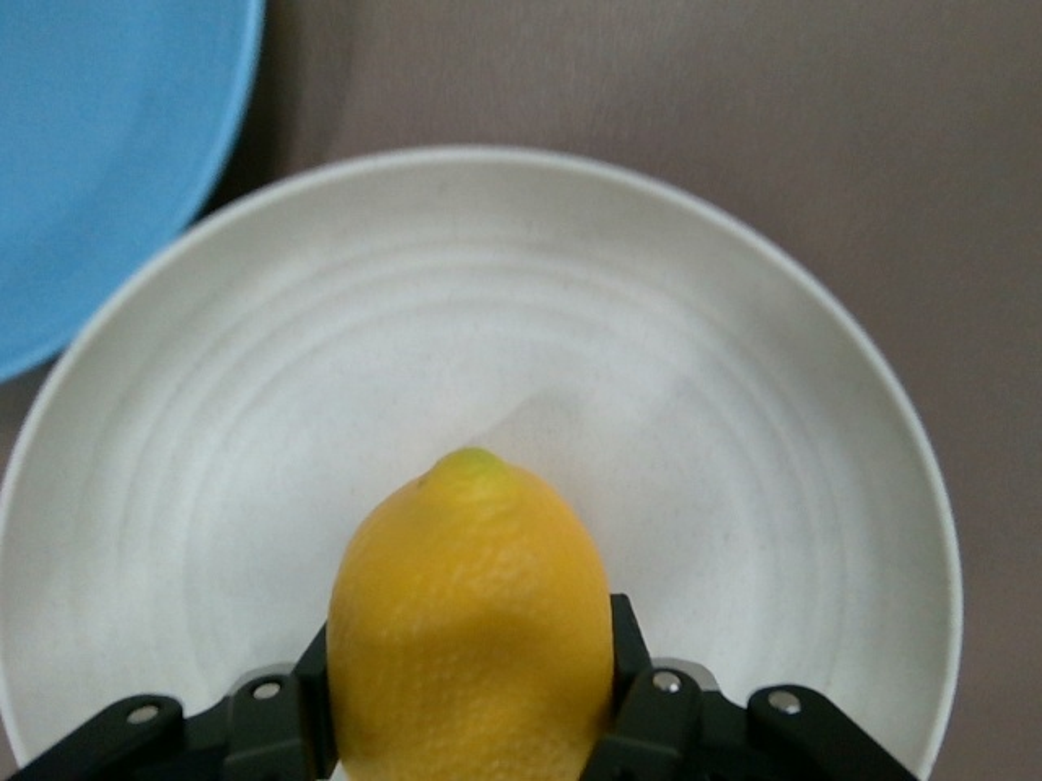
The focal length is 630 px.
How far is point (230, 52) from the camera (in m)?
0.137
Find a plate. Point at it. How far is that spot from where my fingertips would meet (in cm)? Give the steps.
Where the fingertips would meet: pixel (483, 622), depth ≈ 16.4 cm
Plate: pixel (700, 375), depth ≈ 15.8 cm
Forward = object depth − fingertip depth = 15.8 − 16.4 = -0.6 cm
Right of the fingertips ≈ 5.5 cm
Down from the fingertips ≈ -6.4 cm
Total distance = √(forward² + right² + down²) = √((-0.6)² + 5.5² + (-6.4)²) = 8.5 cm
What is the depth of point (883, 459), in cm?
15.4
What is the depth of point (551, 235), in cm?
14.6
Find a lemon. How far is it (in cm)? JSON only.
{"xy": [469, 627], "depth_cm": 11.1}
